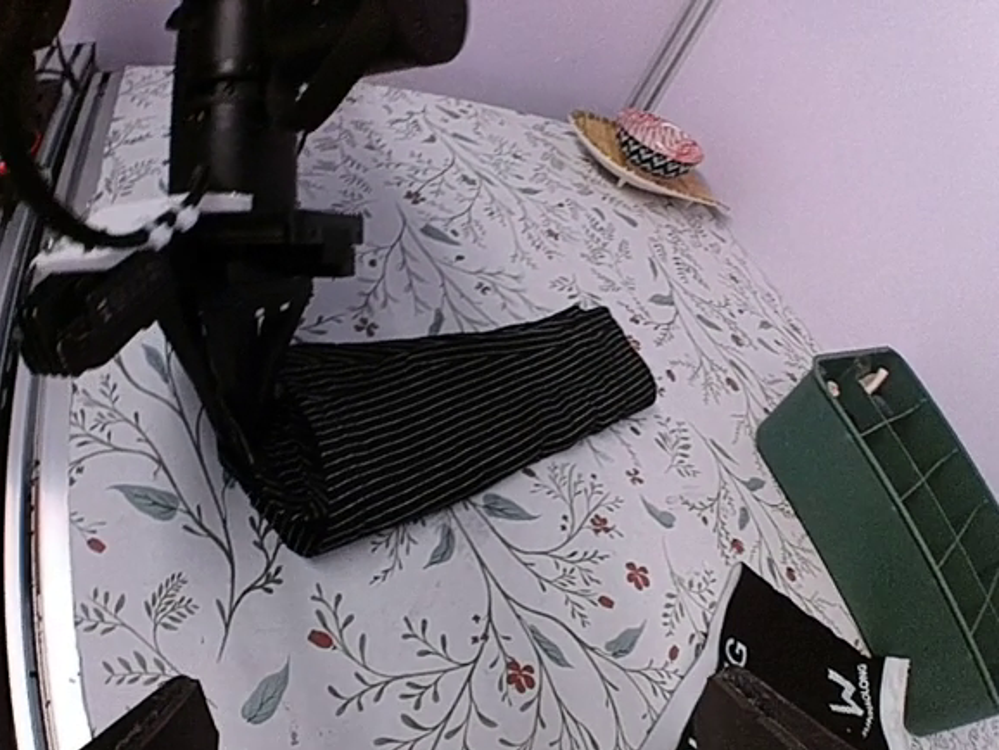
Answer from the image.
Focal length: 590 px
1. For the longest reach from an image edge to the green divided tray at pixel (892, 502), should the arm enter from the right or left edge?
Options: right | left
left
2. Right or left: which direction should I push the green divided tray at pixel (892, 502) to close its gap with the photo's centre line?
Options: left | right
left
